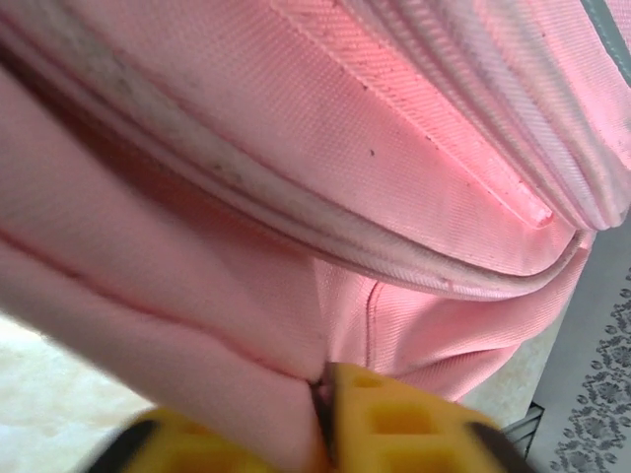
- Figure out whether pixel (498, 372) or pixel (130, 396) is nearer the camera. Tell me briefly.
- It's pixel (130, 396).
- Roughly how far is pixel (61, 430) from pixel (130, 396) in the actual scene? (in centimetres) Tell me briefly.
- 2.9cm or so.
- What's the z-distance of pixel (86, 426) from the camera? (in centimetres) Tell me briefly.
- Around 17.4cm.
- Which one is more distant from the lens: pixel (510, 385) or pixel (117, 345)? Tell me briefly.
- Looks like pixel (510, 385).
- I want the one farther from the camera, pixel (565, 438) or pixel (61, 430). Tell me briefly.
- Pixel (565, 438) is further.
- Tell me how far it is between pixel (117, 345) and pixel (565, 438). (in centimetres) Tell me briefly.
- I get 77.1cm.
